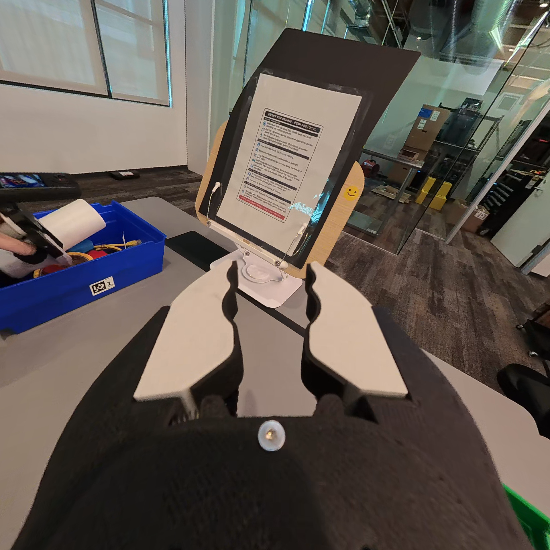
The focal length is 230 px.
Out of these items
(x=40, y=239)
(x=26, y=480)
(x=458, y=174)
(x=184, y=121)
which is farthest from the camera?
(x=458, y=174)

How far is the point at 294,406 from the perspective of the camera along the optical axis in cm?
38.7

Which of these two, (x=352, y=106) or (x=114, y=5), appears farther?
(x=114, y=5)

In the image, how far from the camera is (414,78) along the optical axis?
4.692m

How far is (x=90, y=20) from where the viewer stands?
2.056 meters

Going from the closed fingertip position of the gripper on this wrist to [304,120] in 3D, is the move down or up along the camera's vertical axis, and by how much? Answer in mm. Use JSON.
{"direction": "up", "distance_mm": 267}

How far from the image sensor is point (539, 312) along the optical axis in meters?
2.130

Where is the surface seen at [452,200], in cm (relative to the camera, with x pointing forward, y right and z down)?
(472.2, 363.1, -153.3)

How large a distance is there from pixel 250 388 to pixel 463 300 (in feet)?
8.331

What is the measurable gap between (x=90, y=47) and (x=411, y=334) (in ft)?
12.183

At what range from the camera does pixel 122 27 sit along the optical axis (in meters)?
2.250

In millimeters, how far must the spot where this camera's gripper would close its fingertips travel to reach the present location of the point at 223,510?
115

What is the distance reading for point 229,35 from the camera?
2791 millimetres

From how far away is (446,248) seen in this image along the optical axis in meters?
3.181

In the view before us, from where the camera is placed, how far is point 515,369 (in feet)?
4.836

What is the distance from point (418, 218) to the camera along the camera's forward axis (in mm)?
2361

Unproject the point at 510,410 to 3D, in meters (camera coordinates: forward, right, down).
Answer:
(0.472, 0.482, 0.276)

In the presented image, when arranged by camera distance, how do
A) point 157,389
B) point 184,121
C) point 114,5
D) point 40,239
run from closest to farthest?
point 157,389 → point 40,239 → point 114,5 → point 184,121

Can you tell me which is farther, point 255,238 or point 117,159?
point 117,159

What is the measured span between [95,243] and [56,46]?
8.902ft

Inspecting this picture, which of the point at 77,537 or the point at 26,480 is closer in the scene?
the point at 77,537

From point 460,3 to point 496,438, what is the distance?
5952 millimetres

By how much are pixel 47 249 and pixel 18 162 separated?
2701 mm

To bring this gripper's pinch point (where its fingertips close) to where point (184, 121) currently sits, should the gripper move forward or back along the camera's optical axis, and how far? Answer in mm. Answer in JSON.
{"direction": "forward", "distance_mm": 2988}

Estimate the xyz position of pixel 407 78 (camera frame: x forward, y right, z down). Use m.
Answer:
(4.732, 2.717, -4.027)

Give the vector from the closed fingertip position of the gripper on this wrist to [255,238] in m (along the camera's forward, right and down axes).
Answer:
(0.341, -0.040, -0.071)

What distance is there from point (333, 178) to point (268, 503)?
0.432m
